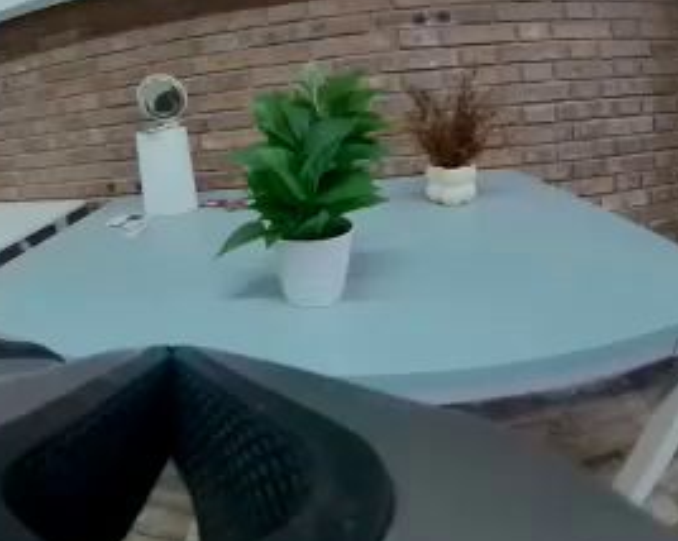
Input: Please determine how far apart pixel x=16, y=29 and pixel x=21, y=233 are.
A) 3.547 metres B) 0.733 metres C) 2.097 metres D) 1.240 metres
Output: B
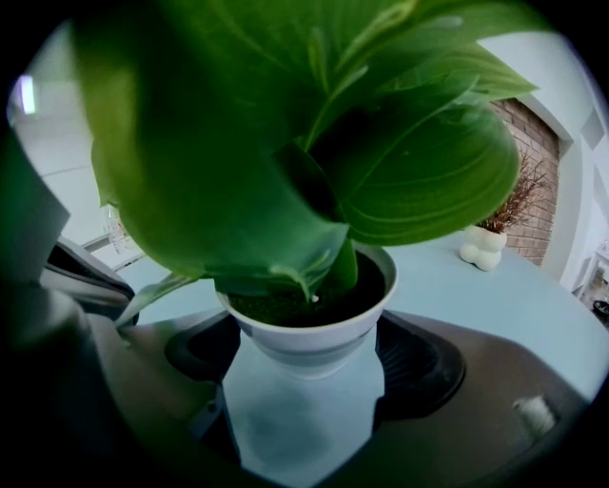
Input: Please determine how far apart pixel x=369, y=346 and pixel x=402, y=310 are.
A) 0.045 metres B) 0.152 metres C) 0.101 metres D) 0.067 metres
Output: D
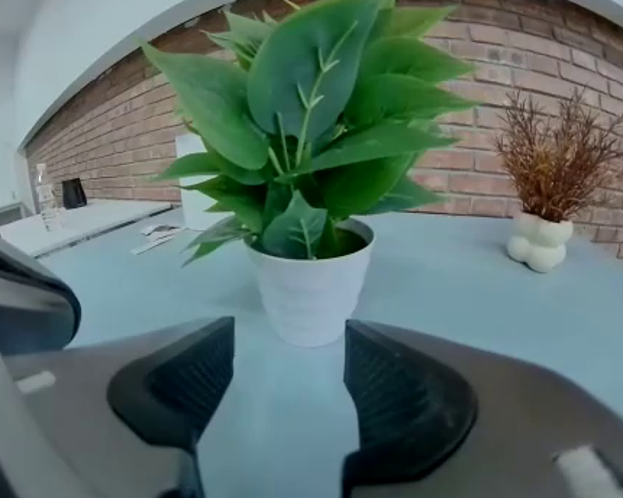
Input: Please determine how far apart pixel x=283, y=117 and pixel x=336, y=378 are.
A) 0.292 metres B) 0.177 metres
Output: B
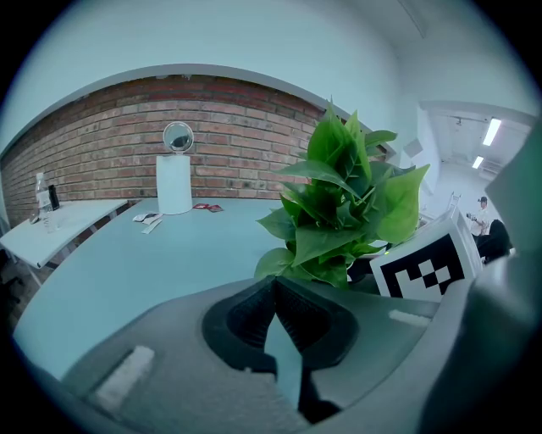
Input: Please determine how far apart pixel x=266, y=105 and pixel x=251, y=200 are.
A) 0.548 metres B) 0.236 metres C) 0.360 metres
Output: A
